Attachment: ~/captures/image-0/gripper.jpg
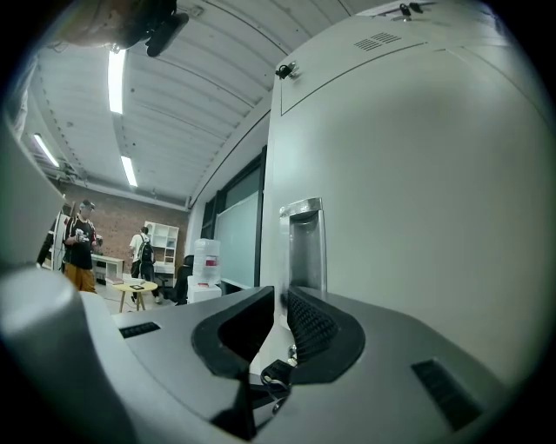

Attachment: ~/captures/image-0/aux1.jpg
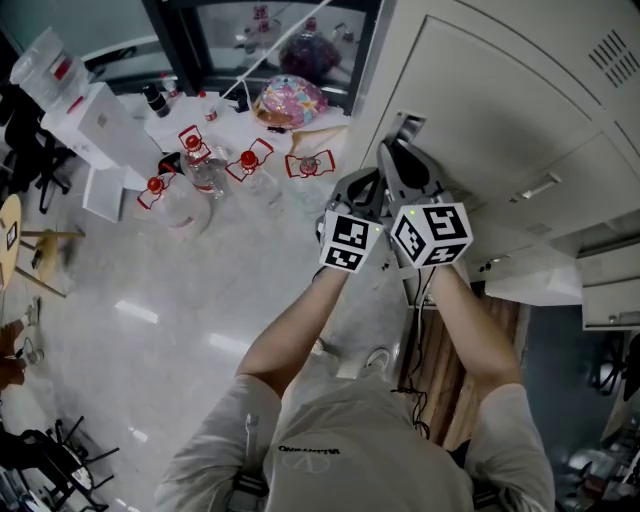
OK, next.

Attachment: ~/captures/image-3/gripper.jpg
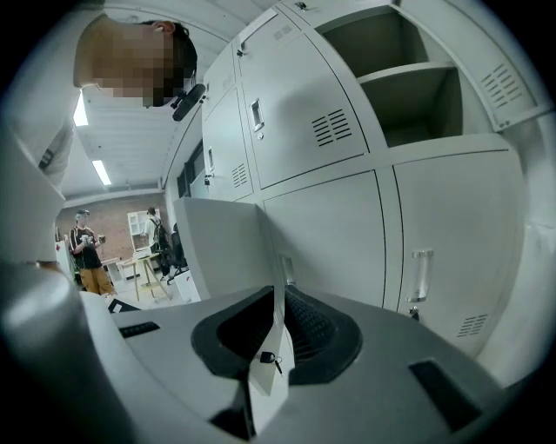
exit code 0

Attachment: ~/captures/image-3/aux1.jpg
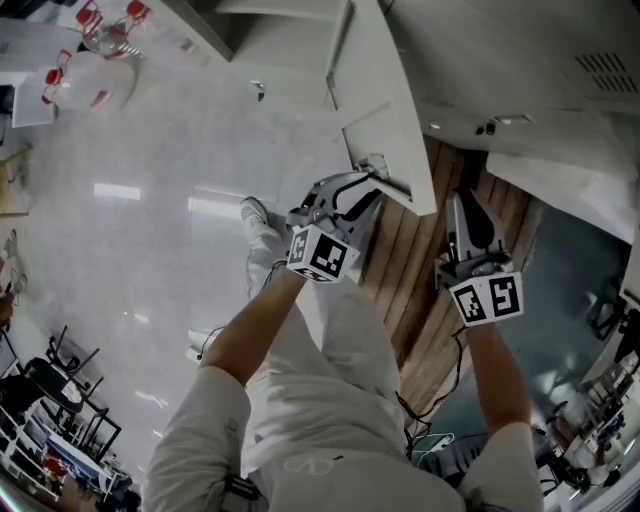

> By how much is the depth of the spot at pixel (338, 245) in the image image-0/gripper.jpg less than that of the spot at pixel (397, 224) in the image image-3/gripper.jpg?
67mm
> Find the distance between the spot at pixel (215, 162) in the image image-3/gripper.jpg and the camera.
467mm
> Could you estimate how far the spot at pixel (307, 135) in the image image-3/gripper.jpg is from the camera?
237mm
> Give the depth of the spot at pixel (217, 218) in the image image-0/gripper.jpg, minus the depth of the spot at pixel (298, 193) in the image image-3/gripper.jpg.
2336mm
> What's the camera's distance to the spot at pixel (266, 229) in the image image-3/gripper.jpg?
357mm
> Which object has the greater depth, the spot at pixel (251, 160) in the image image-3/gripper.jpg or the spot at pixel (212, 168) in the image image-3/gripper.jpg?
the spot at pixel (212, 168) in the image image-3/gripper.jpg
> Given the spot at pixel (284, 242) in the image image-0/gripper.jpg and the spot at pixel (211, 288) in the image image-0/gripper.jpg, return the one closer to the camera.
the spot at pixel (284, 242) in the image image-0/gripper.jpg
